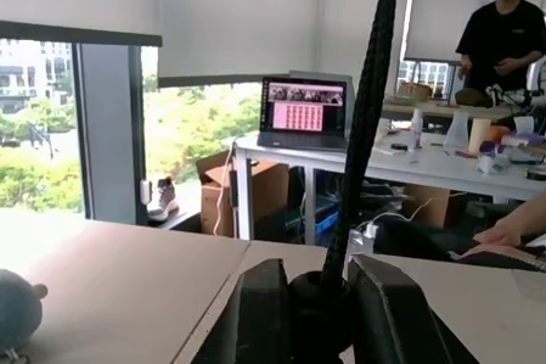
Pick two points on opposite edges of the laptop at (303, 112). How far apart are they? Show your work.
Actual span ≈ 16.1 cm
Edges: (301, 147), (306, 79)
Apparent span = sqrt((306 - 301)^2 + (147 - 79)^2) = 68 px
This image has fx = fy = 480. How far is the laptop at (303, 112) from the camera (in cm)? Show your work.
Depth = focal length * actual span / apparent span = 480 * 16.1 / 68 = 113.6 cm
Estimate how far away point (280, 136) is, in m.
1.117
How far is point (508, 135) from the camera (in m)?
1.367
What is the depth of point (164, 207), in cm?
105.6
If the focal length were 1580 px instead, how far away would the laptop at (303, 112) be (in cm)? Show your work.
Depth = focal length * actual span / apparent span = 1580 * 16.1 / 68 = 374.1 cm
